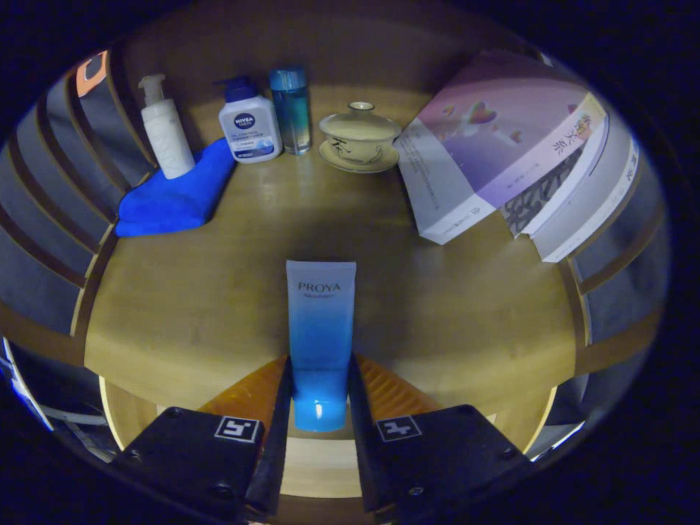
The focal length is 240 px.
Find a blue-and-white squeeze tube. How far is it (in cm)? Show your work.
Position in the image: (321, 281)
Opposite edges: (290, 345), (351, 347)
Span in pixels = sqrt((351 - 290)^2 + (347 - 345)^2) = 61 px
Actual span: about 3.2 cm
Depth = focal length * actual span / span in pixels = 240 * 3.2 / 61 = 12.6 cm
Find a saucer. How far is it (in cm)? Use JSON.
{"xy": [390, 159], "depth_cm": 21.9}
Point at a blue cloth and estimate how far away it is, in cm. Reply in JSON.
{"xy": [166, 206], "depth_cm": 19.4}
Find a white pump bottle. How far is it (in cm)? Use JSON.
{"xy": [179, 157], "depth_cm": 21.8}
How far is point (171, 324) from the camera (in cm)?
15.8
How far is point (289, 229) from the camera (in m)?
0.201
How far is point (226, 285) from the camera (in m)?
0.175
